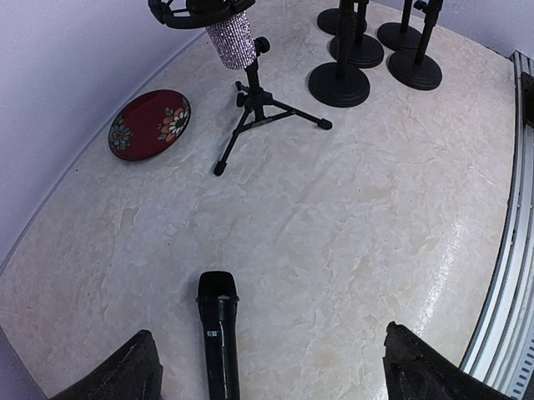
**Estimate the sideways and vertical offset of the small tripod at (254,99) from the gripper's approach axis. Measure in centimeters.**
The gripper should go 1.8 centimeters to the left and 4.0 centimeters up.

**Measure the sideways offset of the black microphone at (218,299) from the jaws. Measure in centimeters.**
That's 5.5 centimeters to the left.

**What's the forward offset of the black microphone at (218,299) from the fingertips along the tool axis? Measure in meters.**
0.167 meters ahead.

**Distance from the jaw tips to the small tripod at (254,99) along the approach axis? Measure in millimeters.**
Something like 350 millimeters.

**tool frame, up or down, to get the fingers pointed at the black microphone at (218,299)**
Shift down.

